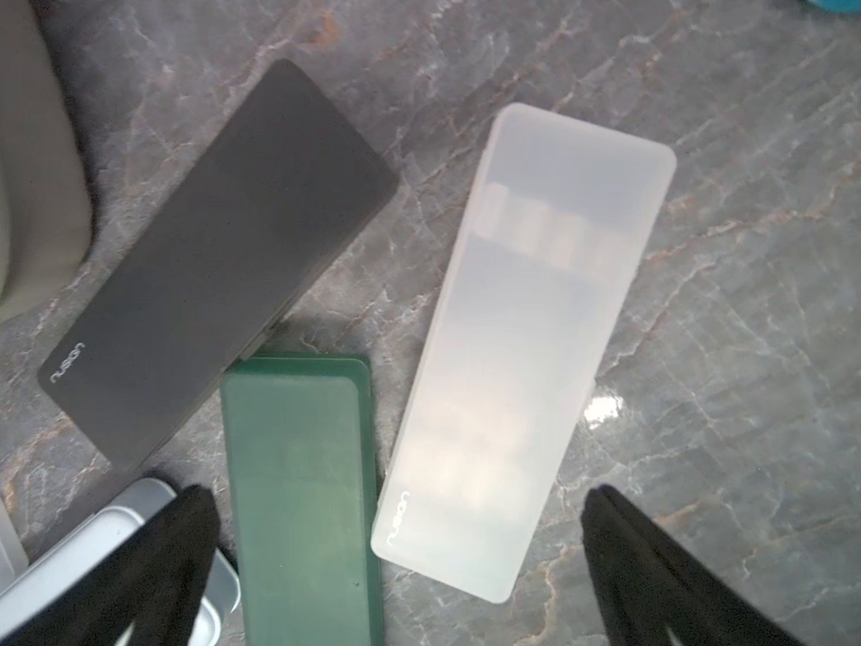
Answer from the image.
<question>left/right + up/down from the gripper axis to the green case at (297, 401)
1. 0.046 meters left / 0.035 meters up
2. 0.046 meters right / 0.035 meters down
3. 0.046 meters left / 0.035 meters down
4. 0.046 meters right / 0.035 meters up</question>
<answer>3</answer>
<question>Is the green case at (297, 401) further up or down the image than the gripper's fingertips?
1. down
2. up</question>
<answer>2</answer>
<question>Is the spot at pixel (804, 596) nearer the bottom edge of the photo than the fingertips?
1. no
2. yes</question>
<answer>2</answer>
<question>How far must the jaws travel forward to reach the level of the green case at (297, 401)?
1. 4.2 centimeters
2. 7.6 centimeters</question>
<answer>2</answer>
